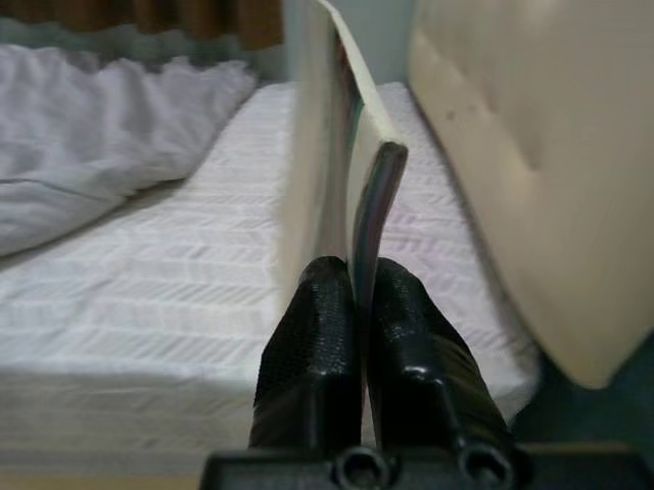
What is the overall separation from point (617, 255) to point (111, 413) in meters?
0.494

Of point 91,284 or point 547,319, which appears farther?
point 91,284

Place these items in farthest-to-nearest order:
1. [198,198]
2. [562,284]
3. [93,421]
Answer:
1. [198,198]
2. [93,421]
3. [562,284]

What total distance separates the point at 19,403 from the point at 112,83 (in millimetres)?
794

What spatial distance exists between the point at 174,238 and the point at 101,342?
0.171m

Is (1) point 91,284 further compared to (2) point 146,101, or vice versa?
(2) point 146,101

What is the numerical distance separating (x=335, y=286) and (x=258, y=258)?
465mm

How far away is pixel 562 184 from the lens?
36.4cm

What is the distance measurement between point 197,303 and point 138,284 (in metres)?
0.081

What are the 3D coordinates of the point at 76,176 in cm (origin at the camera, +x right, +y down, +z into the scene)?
(-33.3, -8.7, 54.8)

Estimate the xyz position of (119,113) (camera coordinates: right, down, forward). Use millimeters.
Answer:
(-418, -258, 831)

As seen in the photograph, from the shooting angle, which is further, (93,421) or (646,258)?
(93,421)

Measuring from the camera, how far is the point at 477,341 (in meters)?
0.446

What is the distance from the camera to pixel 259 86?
1.082 meters

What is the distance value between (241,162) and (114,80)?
0.496 m

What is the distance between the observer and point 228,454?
0.184ft

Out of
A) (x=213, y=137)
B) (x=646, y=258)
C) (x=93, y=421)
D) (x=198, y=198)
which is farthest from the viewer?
(x=213, y=137)

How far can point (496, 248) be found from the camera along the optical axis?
0.486 metres

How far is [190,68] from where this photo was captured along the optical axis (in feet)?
3.497

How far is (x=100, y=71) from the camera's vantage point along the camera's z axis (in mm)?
1042

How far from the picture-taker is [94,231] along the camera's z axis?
1.847 ft

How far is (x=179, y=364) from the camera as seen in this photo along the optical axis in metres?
0.414

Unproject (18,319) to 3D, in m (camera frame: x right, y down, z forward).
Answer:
(-0.330, 0.083, 0.443)
